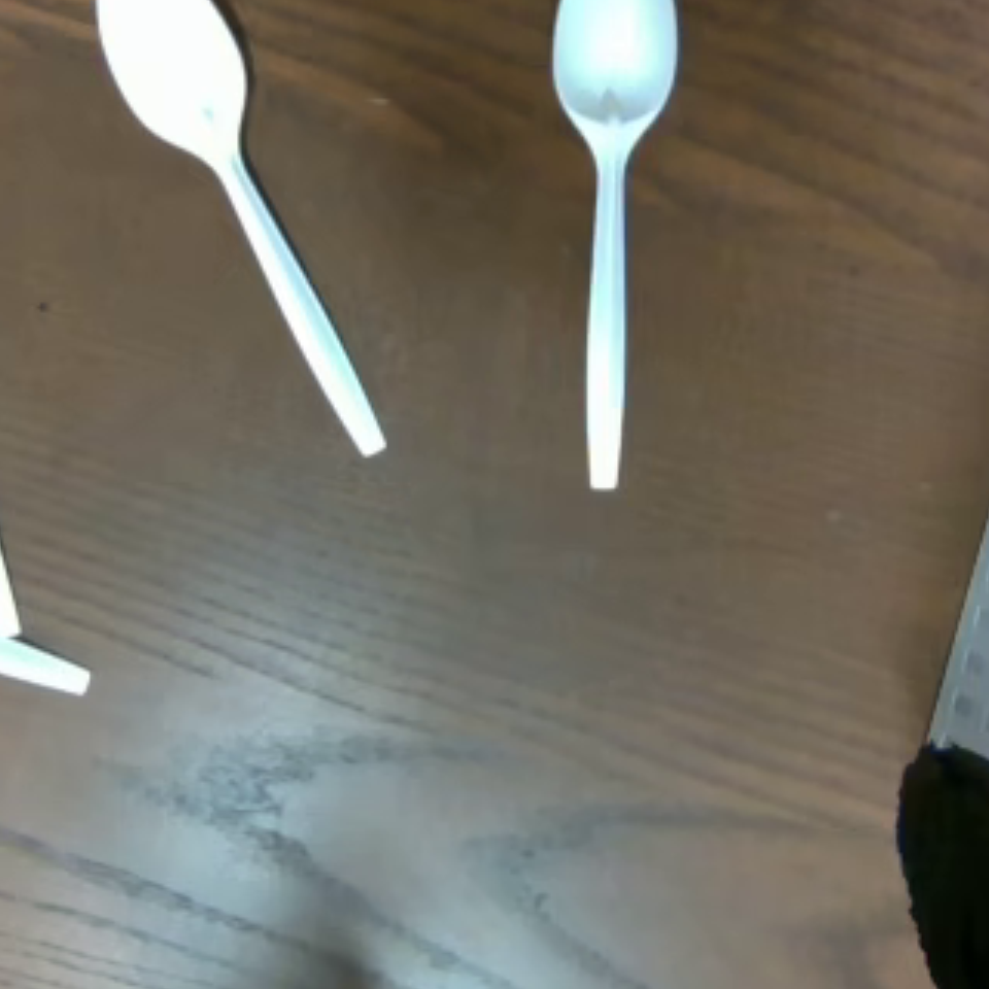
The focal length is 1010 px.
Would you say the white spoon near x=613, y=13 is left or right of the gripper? right
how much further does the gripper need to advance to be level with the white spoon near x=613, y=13 0.257 m
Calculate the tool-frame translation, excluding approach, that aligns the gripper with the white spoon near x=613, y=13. 0.058 m to the right; 0.057 m up
